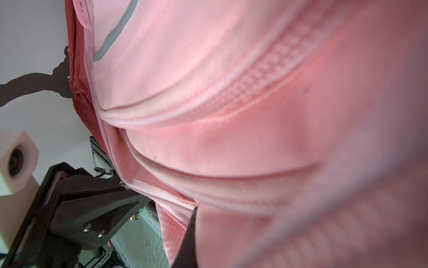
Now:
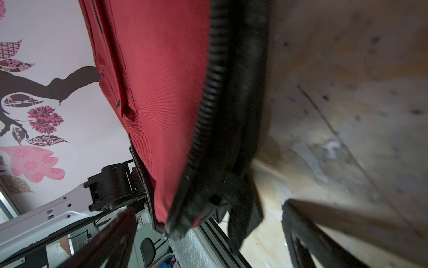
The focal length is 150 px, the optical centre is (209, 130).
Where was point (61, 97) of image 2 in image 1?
out of view
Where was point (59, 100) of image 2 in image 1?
out of view
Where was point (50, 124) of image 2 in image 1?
out of view
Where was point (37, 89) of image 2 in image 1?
out of view
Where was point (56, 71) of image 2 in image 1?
out of view
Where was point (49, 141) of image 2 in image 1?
out of view
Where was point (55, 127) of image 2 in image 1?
out of view
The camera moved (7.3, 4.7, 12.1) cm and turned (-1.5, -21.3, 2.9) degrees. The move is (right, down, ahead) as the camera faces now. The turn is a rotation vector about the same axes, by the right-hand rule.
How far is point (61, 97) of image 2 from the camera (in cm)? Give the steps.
In image 1: out of view, so can't triangulate
Estimated depth ~ 50.1 cm
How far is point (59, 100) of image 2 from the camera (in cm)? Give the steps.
In image 1: out of view, so can't triangulate
Estimated depth ~ 50.0 cm
